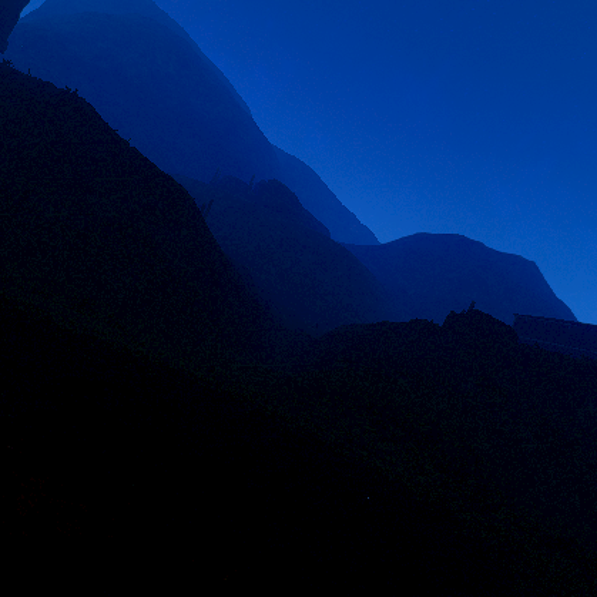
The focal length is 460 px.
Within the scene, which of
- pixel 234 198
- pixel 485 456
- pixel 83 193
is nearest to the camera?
pixel 485 456

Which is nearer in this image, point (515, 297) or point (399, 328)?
point (399, 328)

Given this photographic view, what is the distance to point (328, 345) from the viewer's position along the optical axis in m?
33.6

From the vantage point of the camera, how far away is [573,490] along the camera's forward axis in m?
20.3

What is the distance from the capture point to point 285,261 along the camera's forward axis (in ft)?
198

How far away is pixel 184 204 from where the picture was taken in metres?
29.8

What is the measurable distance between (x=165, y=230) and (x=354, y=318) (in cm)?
3596

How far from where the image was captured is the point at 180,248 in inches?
1076

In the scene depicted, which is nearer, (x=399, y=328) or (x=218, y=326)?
(x=218, y=326)

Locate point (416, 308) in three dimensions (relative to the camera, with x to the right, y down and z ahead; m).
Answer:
(18.75, 1.58, 76.63)

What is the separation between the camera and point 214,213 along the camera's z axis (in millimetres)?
62347

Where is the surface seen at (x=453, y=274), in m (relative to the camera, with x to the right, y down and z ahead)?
(26.64, -4.27, 83.26)

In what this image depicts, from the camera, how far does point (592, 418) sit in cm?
2407

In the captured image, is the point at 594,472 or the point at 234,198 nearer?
the point at 594,472

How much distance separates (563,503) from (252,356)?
16.6 meters

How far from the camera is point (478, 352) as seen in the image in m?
28.0

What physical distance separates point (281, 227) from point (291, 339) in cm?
2921

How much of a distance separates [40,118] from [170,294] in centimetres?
1437

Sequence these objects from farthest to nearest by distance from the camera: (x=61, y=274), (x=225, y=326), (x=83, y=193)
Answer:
1. (x=225, y=326)
2. (x=83, y=193)
3. (x=61, y=274)

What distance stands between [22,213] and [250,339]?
1552cm

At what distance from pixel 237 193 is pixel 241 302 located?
44.8 metres

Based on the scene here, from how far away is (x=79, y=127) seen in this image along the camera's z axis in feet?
98.7

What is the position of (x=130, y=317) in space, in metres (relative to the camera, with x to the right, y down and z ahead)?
(-8.31, 0.91, 21.64)
